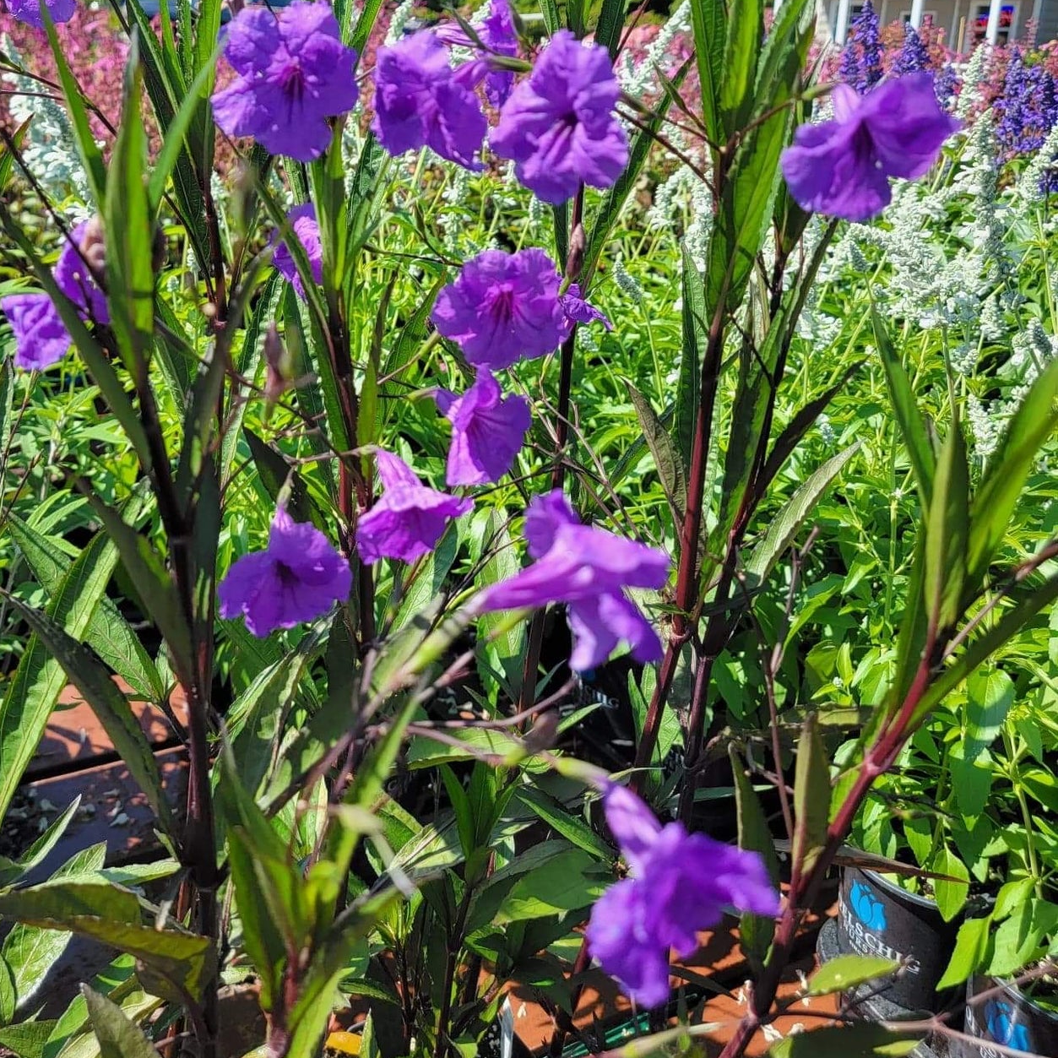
* **camera-to-green leaf at (128, 235) distance (cm):** 37
* **the green leaf at (128, 235) length estimate (cm):** 9
